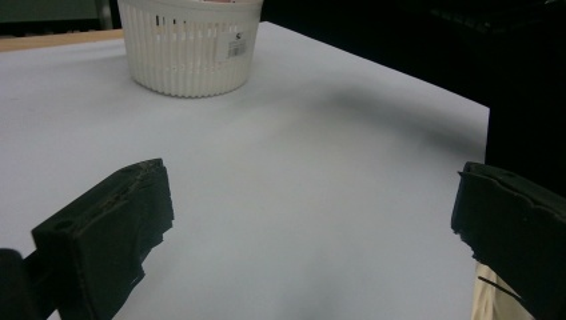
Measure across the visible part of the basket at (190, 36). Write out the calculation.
Real size ≈ 13.6 cm
Opposite edges: (126, 48), (252, 48)
Size in the image = 252 - 126 = 126 px
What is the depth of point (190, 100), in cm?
32.1
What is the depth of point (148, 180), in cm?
7.9
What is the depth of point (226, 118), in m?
0.308
